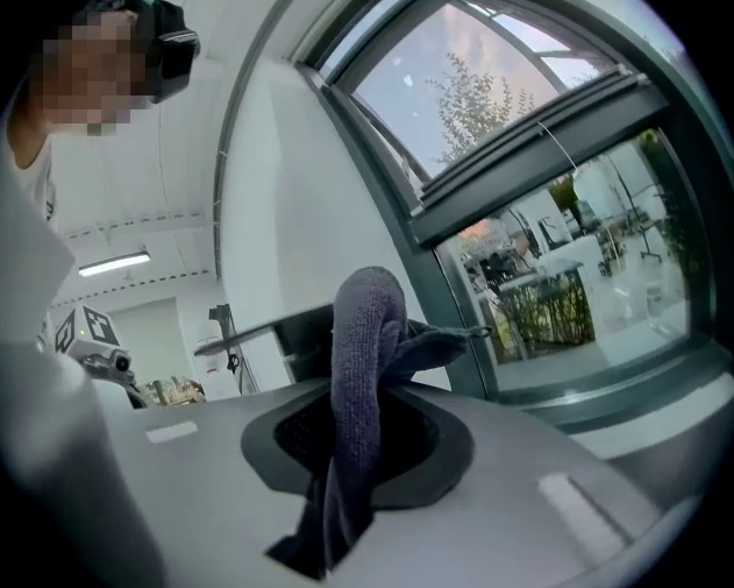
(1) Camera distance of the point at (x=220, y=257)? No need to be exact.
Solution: 259 cm.
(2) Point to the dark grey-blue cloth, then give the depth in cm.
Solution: (x=365, y=369), 7 cm
